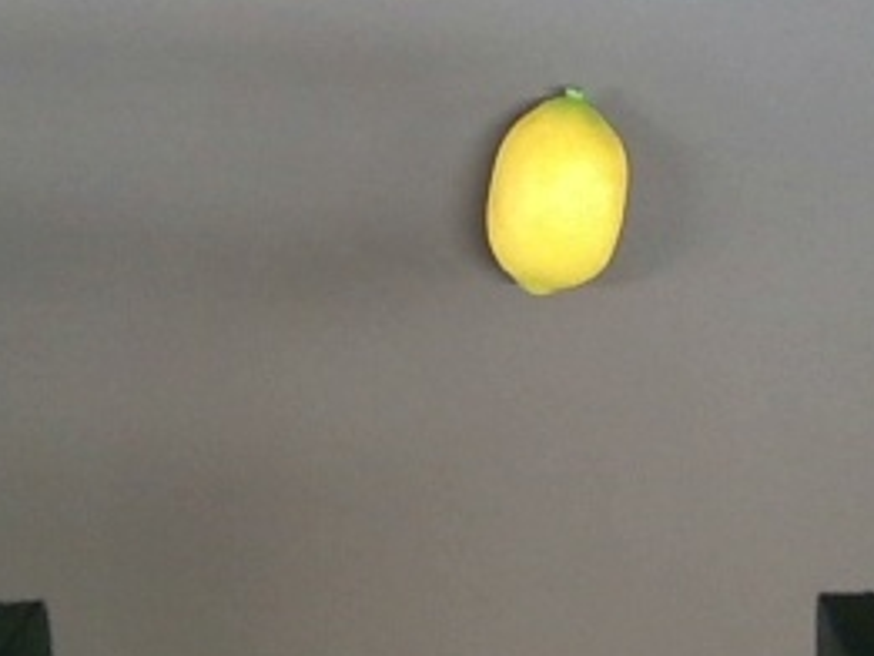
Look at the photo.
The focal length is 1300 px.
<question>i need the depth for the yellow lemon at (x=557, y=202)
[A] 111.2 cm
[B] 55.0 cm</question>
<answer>B</answer>
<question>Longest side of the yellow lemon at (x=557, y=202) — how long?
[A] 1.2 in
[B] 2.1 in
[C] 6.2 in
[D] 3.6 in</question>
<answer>D</answer>
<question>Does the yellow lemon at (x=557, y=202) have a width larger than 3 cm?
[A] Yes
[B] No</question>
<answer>A</answer>
